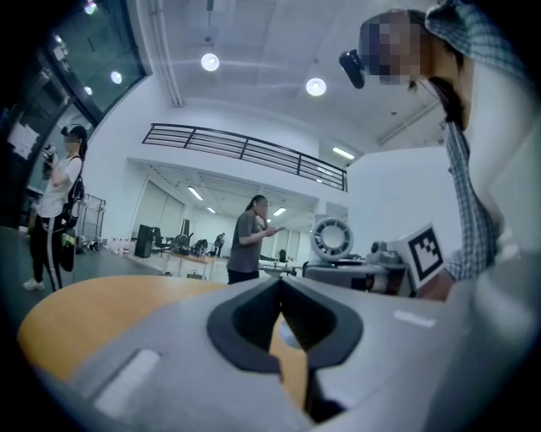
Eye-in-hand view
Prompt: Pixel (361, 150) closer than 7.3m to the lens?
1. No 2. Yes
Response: 2.

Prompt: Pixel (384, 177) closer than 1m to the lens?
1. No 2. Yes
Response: 1.

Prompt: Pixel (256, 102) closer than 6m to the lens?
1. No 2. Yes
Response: 2.

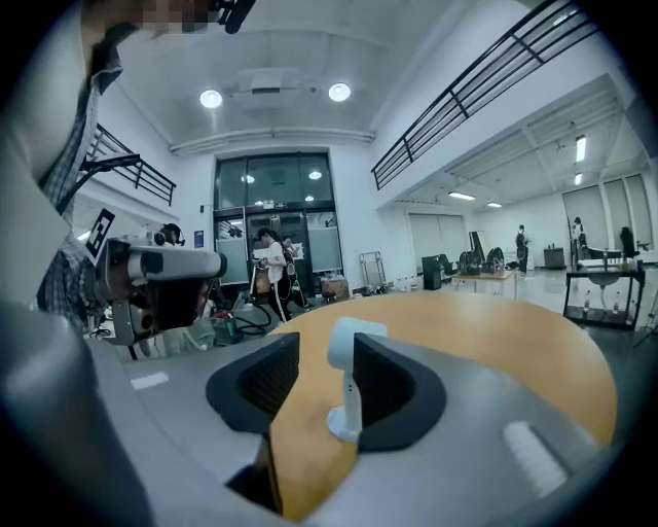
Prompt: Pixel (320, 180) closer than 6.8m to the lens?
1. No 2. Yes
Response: 2.

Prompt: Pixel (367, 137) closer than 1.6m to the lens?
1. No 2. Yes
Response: 1.

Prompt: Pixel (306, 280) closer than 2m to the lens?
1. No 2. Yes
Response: 1.

